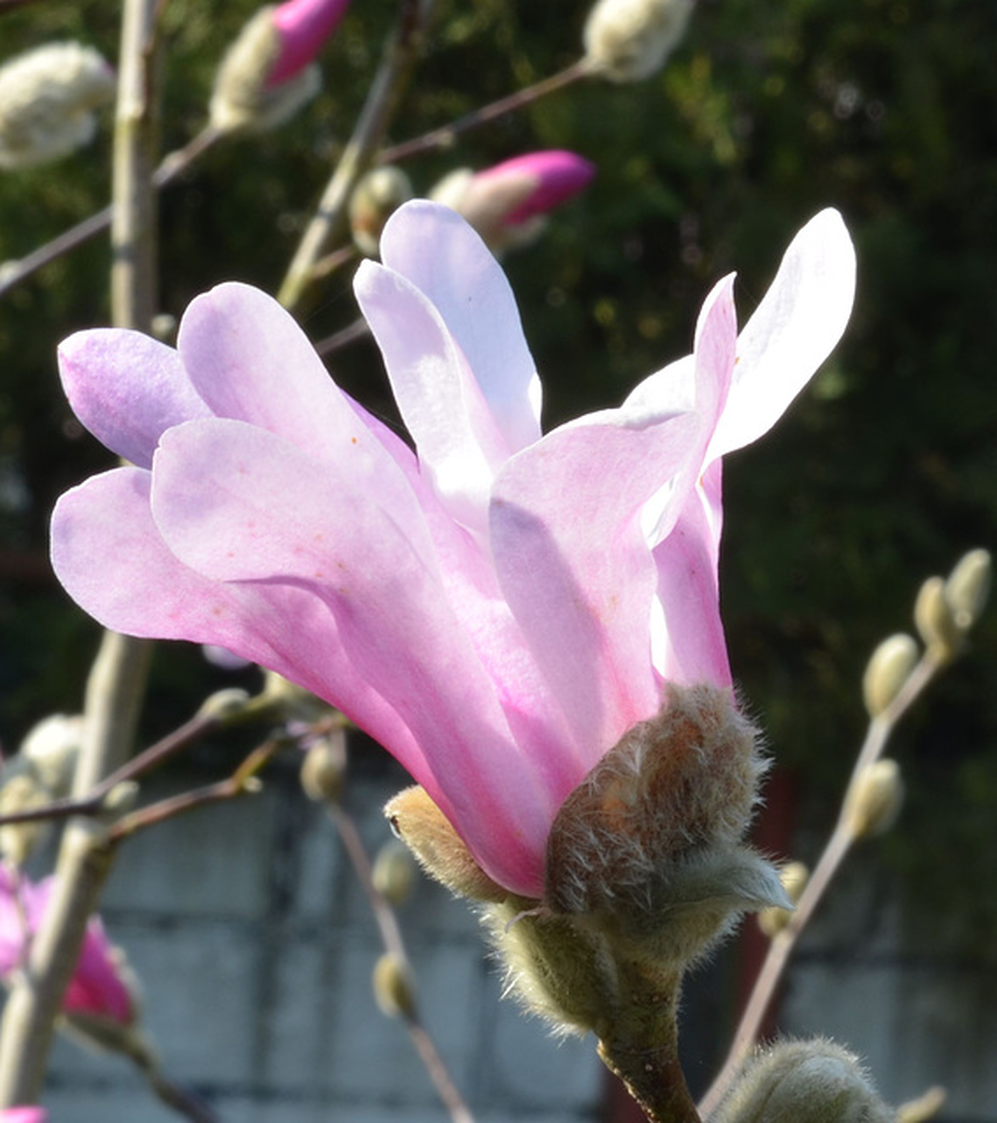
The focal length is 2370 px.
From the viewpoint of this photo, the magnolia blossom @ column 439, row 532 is 9.7 inches away.
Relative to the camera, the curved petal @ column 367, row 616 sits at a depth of 9.4 inches.
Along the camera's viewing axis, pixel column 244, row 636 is 9.7 inches out.
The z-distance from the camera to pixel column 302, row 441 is 9.3 inches.
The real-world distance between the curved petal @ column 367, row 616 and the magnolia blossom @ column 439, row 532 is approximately 0.6 inches.
